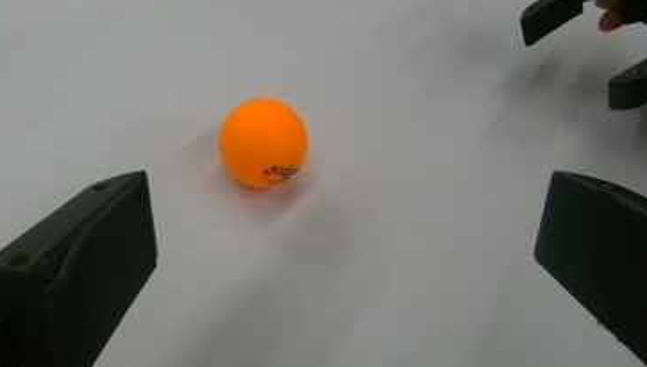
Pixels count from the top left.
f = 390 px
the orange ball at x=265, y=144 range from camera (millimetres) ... 160
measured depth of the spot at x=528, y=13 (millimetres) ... 256
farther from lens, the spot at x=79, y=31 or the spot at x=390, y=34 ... spot at x=390, y=34
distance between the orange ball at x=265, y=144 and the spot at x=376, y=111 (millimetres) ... 100
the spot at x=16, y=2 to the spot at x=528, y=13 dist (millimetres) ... 324
